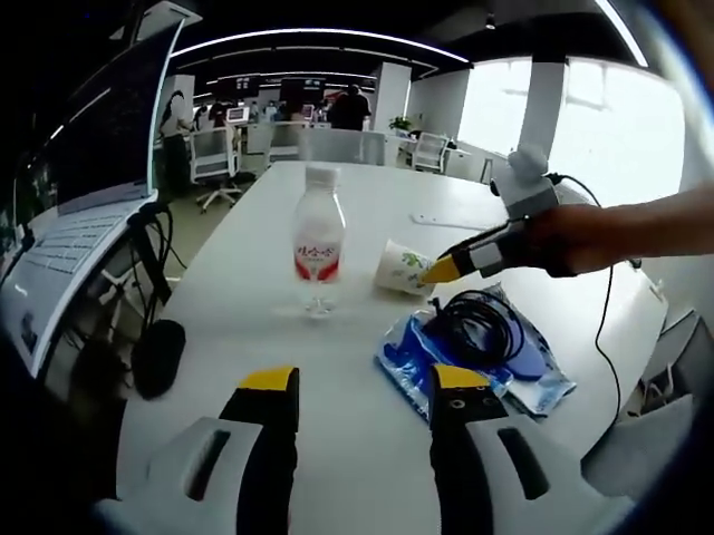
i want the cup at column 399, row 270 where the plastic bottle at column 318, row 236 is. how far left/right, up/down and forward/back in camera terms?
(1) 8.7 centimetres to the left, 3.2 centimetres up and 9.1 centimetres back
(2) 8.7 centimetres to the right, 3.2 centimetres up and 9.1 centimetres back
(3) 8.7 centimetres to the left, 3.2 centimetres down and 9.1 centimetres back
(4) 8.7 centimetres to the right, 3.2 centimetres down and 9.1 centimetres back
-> 1
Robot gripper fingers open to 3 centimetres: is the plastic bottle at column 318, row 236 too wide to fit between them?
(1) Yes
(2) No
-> 1
